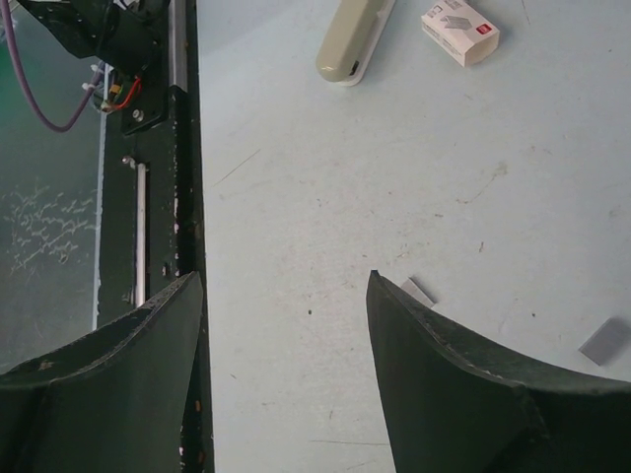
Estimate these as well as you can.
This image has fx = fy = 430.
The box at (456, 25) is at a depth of 31.2 centimetres.
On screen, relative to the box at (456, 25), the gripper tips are lower.
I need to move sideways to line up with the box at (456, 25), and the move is 12.7 centimetres right.
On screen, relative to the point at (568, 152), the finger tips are lower.
